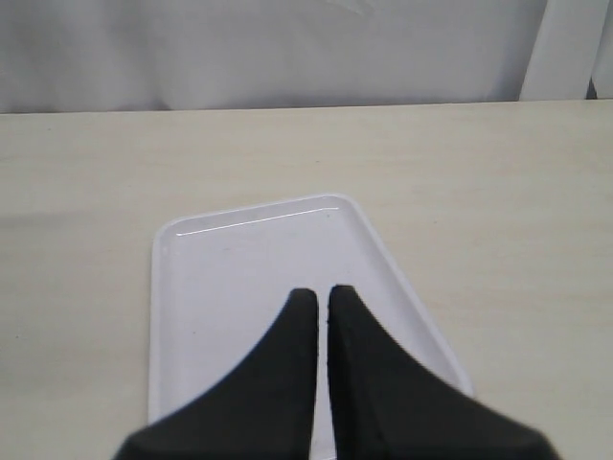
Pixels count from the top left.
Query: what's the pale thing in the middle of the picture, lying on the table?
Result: an empty white tray
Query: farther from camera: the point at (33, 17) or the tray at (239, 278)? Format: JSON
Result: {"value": "point at (33, 17)"}
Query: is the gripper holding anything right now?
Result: no, there's nothing visible between the dark gripper fingers.
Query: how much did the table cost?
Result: i can't tell what the table cost from a photo.
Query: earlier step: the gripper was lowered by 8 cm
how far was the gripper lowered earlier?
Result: it was lowered by 8 cm.
